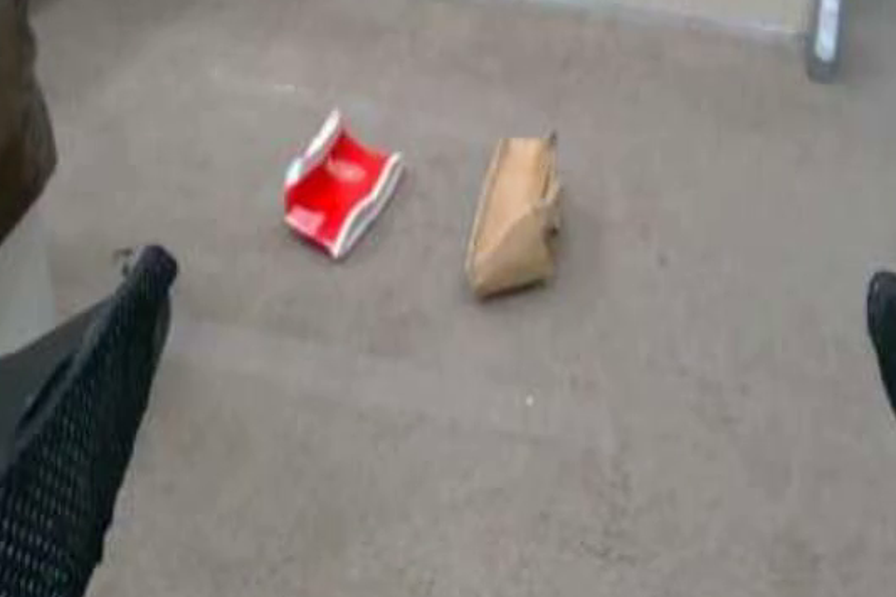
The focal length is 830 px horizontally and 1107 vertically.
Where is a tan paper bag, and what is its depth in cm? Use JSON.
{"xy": [518, 214], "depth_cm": 78.5}
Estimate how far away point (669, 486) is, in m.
0.632
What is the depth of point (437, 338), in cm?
74.9
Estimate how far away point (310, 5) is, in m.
1.321
